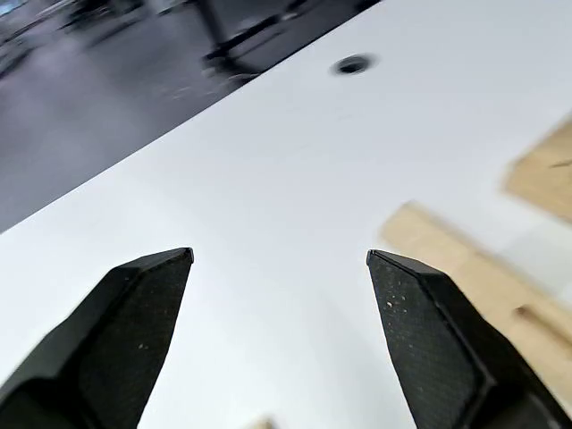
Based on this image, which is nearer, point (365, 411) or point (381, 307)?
point (381, 307)

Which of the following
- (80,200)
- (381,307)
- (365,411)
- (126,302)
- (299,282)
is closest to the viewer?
(126,302)

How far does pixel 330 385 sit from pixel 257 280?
0.100m

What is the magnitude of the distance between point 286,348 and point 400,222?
0.126 metres

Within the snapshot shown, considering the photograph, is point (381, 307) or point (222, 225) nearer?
point (381, 307)

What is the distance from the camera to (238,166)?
0.343m

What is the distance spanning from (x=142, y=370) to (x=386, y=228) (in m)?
0.185

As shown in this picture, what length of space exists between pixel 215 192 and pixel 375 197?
0.184 metres

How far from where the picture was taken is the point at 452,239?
0.604 ft

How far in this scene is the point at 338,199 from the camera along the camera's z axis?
26.5 cm

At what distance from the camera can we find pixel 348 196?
0.264 meters

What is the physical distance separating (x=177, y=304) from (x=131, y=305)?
0.081 ft

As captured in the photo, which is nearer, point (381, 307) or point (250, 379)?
point (381, 307)

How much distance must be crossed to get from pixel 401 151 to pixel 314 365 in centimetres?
22.3

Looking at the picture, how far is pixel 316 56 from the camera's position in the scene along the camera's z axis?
46.4cm

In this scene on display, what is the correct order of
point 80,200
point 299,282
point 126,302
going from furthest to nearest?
1. point 80,200
2. point 299,282
3. point 126,302

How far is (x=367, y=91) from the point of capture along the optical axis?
0.361m

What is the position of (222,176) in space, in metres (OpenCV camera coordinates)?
(-0.081, -0.072, 0.340)

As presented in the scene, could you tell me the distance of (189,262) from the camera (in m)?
0.094

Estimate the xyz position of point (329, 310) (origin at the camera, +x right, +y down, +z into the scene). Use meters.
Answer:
(0.032, 0.058, 0.203)

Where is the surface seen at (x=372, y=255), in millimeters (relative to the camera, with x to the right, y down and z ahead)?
(31, 8, 98)

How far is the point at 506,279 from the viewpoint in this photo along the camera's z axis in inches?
6.29

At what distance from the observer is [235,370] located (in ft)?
0.642
